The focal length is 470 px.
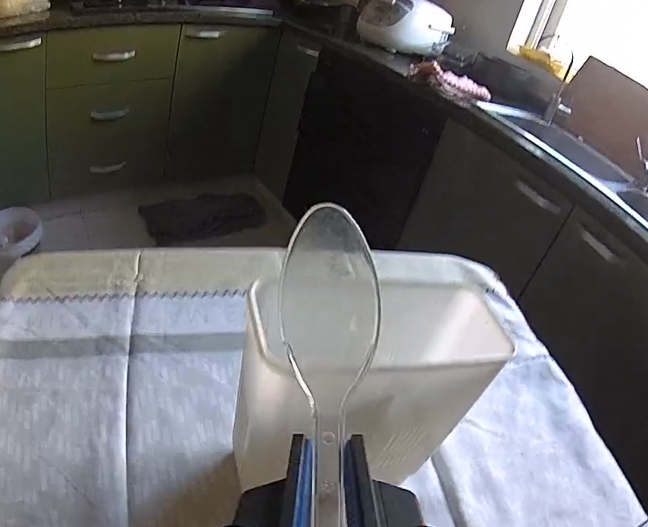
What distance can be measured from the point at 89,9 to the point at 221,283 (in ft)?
4.71

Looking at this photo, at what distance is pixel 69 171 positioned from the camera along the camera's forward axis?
1.53 meters

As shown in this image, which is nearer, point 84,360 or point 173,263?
point 84,360

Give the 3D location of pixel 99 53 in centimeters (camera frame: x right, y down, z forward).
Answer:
(-73.7, -73.2, 132.8)

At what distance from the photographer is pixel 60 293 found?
0.40 metres

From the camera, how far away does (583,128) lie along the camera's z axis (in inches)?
49.14

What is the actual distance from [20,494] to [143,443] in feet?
0.34

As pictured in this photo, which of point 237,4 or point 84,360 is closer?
point 84,360

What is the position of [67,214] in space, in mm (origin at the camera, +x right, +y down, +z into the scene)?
(-1000, -222, 1633)

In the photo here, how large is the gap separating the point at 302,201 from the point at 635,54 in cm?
133.1

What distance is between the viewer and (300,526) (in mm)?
75

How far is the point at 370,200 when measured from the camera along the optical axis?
4.636ft

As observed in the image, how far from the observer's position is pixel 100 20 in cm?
125.6

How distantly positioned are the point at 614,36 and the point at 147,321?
1671 mm

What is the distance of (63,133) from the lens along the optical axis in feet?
4.69

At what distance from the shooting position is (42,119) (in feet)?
4.42

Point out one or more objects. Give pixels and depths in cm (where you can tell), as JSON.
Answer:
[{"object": "clear plastic spoon", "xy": [329, 287]}, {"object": "white utensil holder", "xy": [427, 392], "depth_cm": 23.4}, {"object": "small table", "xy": [86, 415], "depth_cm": 31.0}]

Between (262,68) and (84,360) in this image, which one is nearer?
(84,360)
